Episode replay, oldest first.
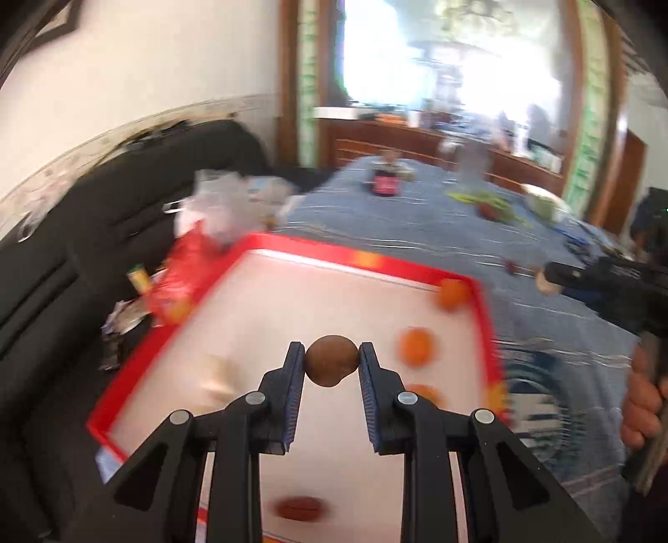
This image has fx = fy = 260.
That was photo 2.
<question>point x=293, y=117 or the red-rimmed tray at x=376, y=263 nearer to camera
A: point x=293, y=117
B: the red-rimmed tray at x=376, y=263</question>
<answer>B</answer>
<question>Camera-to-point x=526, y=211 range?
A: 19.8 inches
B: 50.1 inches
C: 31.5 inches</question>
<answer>A</answer>
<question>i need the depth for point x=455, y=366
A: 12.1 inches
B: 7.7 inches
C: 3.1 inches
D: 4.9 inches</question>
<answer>B</answer>
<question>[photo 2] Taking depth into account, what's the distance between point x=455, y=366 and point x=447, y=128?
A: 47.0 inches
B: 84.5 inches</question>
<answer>A</answer>
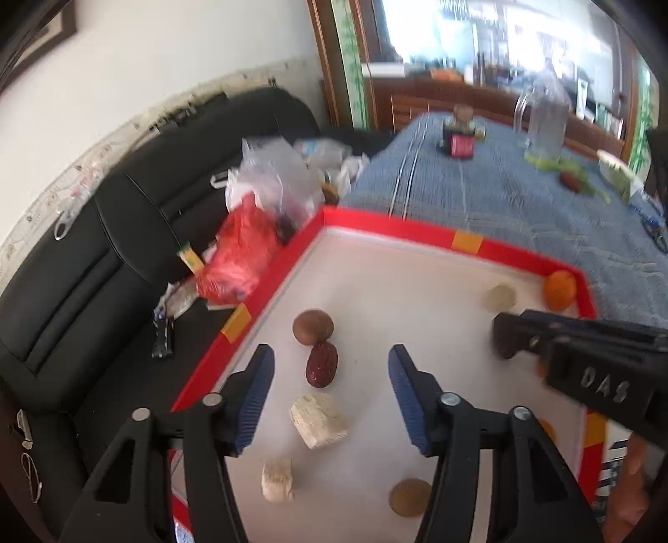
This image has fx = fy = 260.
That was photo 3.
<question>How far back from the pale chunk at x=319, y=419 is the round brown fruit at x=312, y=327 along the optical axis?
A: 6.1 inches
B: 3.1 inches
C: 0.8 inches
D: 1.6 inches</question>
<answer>D</answer>
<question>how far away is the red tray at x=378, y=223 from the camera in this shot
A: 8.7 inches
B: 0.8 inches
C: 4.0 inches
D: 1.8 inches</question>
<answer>A</answer>
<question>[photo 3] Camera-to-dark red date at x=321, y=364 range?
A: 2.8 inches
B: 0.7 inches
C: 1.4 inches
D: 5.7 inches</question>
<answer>D</answer>
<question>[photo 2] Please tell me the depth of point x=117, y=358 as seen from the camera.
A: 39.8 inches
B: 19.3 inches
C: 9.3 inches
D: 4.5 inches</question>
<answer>B</answer>
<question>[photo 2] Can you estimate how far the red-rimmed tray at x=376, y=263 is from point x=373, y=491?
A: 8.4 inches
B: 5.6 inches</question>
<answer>A</answer>
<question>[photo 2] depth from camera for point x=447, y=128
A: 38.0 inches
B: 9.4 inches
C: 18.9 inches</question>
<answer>A</answer>
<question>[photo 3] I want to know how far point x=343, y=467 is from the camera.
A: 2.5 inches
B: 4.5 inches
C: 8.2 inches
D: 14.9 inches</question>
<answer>B</answer>
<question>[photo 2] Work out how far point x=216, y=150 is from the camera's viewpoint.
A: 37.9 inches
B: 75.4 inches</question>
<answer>A</answer>
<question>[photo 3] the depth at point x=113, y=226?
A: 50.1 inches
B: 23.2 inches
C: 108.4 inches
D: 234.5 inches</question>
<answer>B</answer>
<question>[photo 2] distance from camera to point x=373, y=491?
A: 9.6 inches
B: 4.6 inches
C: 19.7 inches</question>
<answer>B</answer>
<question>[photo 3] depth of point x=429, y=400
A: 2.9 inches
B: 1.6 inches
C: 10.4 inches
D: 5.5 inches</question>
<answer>A</answer>
